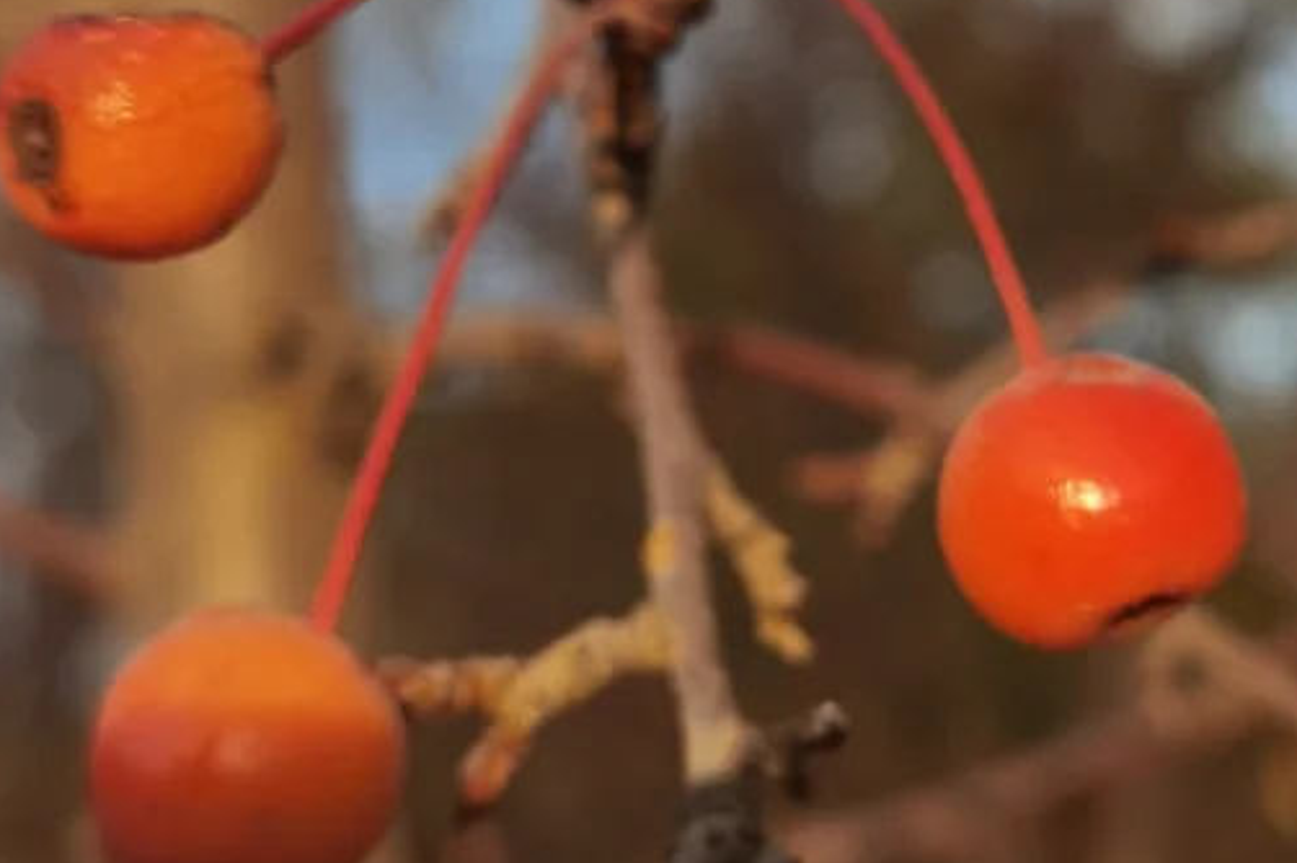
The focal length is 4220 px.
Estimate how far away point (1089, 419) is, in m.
0.142
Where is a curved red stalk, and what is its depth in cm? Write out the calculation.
Position in the image: (443, 311)
Edge pixels: (311, 616), (587, 14)
Size in the image = sqrt((587 - 311)**2 + (616 - 14)**2) = 662 px
Real size ~ 2.4 cm
Depth = focal length * real size / size in the image = 4220 * 2.4 / 662 = 15.3 cm
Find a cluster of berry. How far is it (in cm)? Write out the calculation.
Position in the image: (280, 688)
Edge pixels: (11, 200), (1231, 461)
Size in the image = sqrt((1231 - 11)**2 + (461 - 200)**2) = 1248 px
Real size ~ 4.1 cm
Depth = focal length * real size / size in the image = 4220 * 4.1 / 1248 = 13.9 cm
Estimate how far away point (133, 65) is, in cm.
13.9
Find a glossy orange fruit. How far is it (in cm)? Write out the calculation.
Position in the image: (246, 763)
Edge pixels: (91, 791), (404, 732)
Size in the image = sqrt((404 - 91)**2 + (791 - 732)**2) = 319 px
Real size ~ 1.1 cm
Depth = focal length * real size / size in the image = 4220 * 1.1 / 319 = 14.6 cm
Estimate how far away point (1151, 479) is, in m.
0.141
